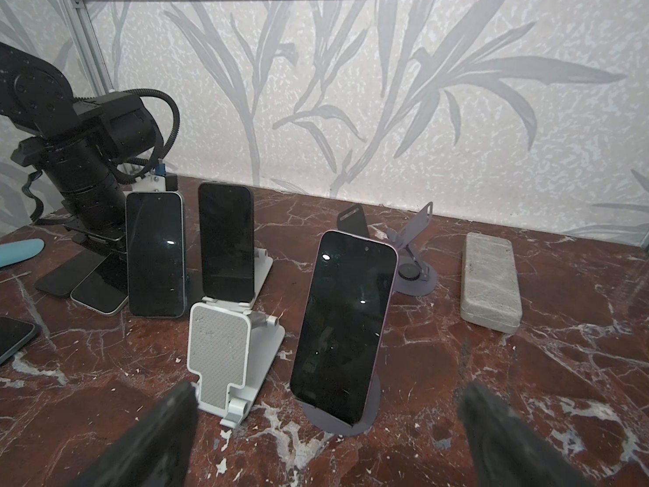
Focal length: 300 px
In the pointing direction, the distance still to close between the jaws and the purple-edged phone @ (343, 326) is 5.1 in.
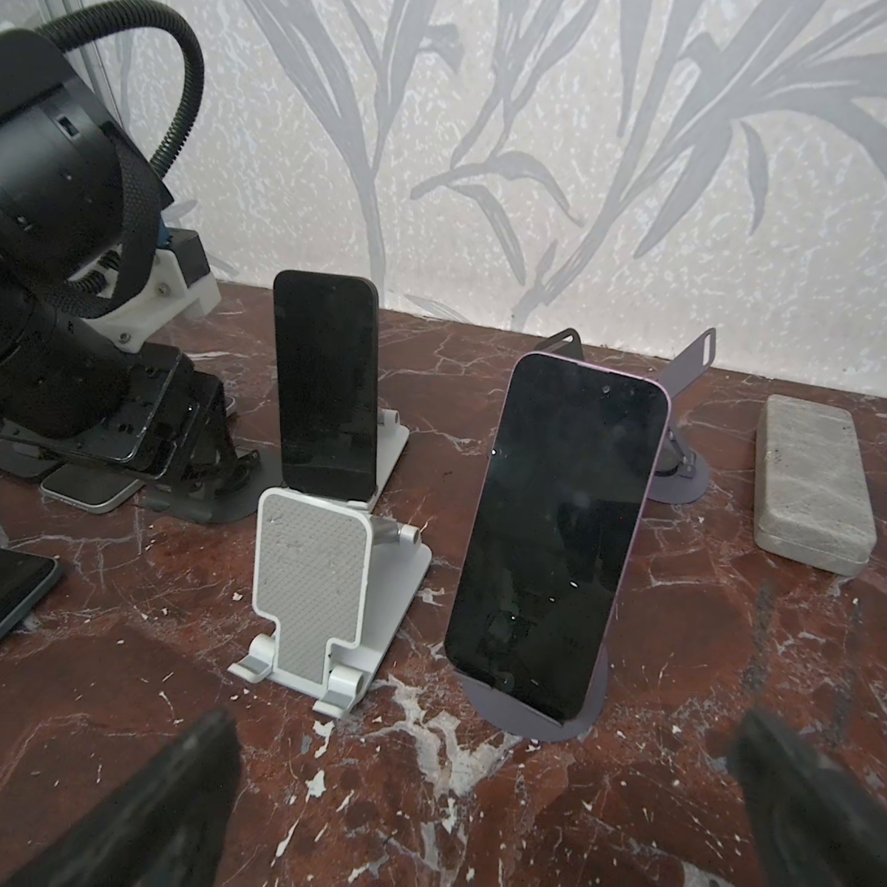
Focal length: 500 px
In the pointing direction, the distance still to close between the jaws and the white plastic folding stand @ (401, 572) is 7.6 in.
